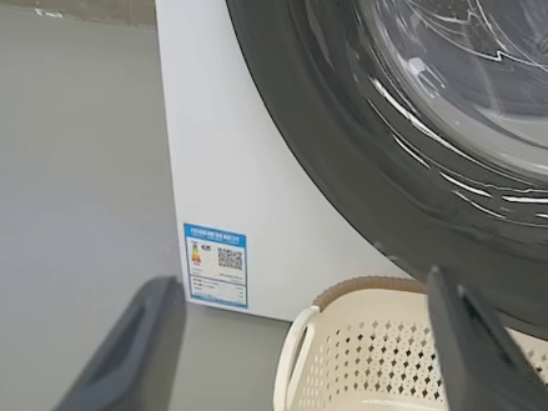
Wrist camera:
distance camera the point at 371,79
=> 0.416 metres
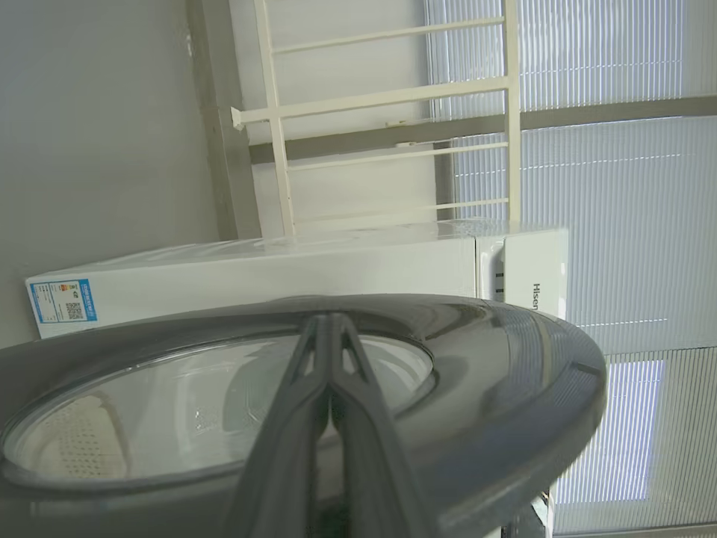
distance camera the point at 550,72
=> 1.080 metres
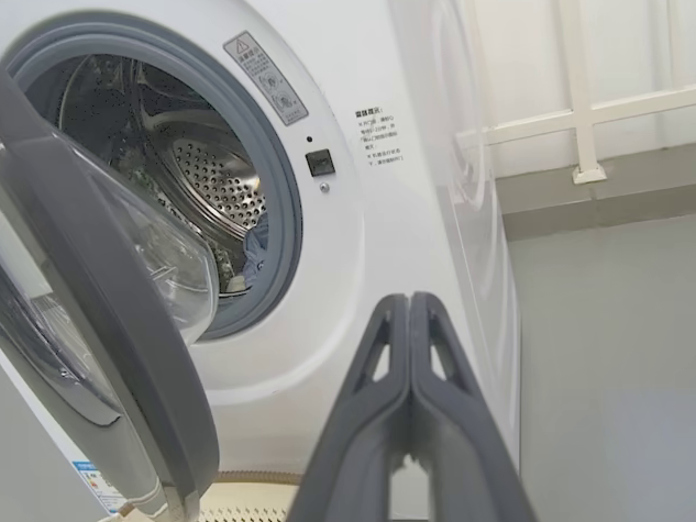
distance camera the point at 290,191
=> 0.466 metres
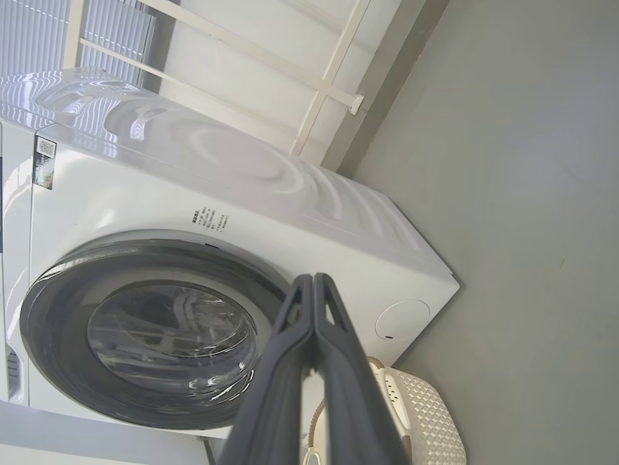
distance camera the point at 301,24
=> 0.929 metres
